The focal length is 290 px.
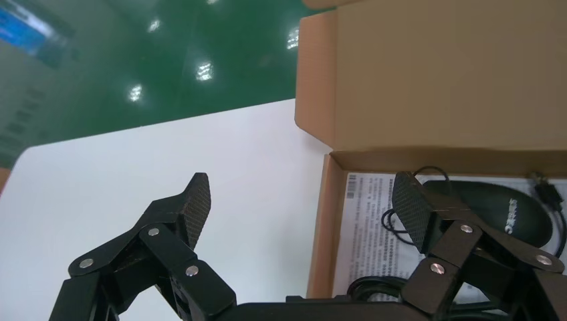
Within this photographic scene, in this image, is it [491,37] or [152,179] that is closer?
[491,37]

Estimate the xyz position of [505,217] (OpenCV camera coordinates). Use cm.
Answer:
(19.6, 4.8, 25.7)

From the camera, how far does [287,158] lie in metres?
0.420

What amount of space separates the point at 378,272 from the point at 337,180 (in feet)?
0.363

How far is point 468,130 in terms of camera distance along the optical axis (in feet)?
0.861

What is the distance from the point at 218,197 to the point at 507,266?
0.400 m

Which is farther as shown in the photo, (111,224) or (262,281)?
(111,224)

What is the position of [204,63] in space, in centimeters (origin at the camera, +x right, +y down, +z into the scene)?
(-46.2, -57.3, 165.6)

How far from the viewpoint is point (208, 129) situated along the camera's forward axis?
1.664 ft

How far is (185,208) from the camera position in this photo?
11.4 centimetres

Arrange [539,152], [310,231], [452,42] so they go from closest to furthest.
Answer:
[539,152]
[452,42]
[310,231]

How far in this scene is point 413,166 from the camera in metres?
0.320

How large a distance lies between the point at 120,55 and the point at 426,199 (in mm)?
2446

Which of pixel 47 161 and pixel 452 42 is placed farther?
pixel 47 161

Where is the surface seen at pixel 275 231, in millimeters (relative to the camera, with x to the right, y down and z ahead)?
(-14, 91, 392)

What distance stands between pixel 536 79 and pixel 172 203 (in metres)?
0.307

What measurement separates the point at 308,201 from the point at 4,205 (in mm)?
820

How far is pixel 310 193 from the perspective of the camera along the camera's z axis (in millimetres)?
388

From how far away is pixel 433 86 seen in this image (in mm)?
286

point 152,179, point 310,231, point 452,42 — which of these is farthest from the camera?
point 152,179

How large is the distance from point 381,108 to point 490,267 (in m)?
0.231

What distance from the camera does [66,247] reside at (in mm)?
574

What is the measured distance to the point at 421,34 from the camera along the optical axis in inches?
11.99
